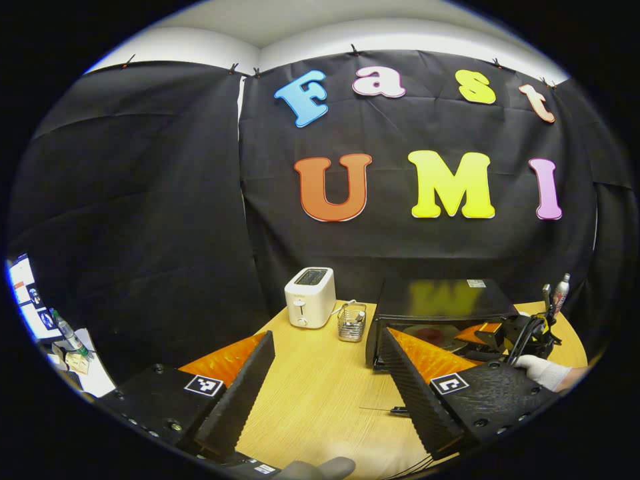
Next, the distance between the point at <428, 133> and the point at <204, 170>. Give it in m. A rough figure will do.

About 0.86 meters.

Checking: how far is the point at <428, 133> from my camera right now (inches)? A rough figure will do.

About 25 inches.

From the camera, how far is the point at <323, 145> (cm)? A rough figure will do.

About 77 centimeters.

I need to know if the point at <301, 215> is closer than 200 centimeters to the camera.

Yes.

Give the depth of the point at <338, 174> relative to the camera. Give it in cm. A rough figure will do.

About 78 centimeters.

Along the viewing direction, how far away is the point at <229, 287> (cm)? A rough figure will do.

About 80 centimeters.

